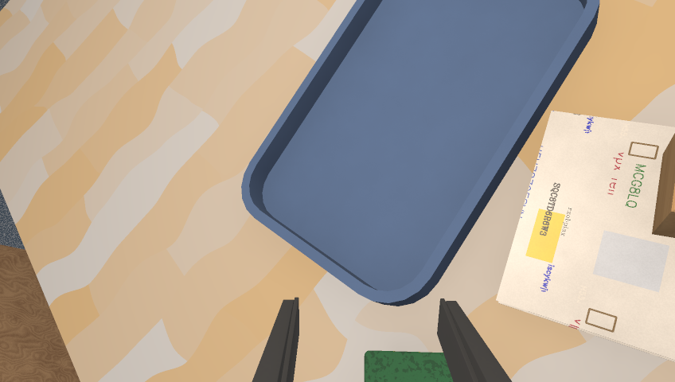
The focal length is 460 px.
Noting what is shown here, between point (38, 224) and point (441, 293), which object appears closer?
point (441, 293)

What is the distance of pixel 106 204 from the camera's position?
46.3 cm

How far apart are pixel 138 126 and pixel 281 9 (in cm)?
19.1

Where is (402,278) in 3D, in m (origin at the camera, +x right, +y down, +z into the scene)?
(0.045, 0.060, 0.317)

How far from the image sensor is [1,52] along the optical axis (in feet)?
2.113

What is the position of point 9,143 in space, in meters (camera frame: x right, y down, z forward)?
(-0.401, -0.058, 0.565)

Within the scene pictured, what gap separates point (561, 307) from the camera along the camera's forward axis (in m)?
0.261

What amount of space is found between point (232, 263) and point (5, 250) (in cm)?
81.1

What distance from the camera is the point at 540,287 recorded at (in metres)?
0.269

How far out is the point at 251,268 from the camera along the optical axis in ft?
1.219

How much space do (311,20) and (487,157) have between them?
0.216m

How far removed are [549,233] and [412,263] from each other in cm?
8.9

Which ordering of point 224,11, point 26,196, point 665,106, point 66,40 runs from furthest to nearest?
point 66,40
point 26,196
point 224,11
point 665,106

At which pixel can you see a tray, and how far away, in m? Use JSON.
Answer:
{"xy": [410, 133], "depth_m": 0.349}

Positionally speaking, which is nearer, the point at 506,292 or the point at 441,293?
the point at 506,292

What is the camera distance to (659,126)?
0.886ft

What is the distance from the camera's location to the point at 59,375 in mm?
790

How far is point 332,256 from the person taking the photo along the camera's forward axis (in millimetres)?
343
